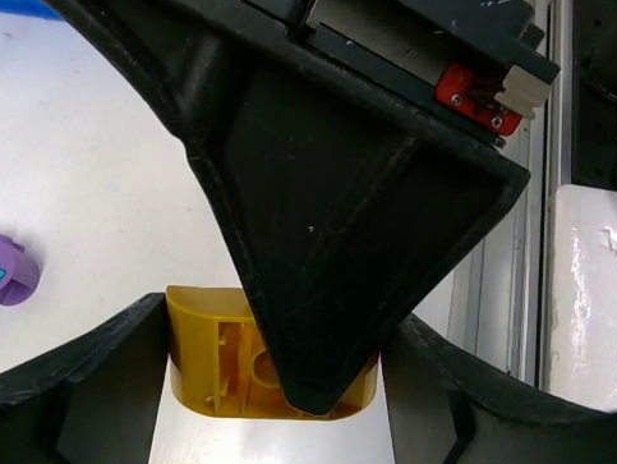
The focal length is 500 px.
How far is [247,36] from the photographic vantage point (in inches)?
3.26

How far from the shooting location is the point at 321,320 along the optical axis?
11.6cm

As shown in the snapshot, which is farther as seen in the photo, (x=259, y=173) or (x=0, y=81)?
(x=0, y=81)

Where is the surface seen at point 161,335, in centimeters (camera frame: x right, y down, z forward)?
(-4.0, 2.8, 13.5)

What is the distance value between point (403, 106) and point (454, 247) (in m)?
0.033

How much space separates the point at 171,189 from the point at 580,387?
0.309 m

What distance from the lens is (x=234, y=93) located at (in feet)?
0.302

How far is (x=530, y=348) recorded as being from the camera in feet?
1.111

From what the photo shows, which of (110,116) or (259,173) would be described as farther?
(110,116)

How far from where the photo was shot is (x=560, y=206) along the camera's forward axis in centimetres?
36.3

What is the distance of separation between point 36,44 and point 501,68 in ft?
1.478

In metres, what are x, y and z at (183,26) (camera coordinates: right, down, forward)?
(-0.021, -0.035, 0.087)

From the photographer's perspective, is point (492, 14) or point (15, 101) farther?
point (15, 101)

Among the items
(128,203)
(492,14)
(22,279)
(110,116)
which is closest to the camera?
(492,14)

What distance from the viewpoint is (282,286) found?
112 millimetres

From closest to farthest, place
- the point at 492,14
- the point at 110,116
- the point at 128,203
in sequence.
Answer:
the point at 492,14 → the point at 128,203 → the point at 110,116

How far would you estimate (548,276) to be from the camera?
1.163 feet

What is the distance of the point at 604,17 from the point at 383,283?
0.429m

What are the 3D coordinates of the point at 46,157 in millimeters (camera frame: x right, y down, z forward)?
(-203, -57, 385)

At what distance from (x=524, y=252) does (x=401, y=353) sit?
284 mm

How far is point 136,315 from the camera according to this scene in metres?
0.127

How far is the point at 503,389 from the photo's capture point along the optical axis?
8.3 centimetres
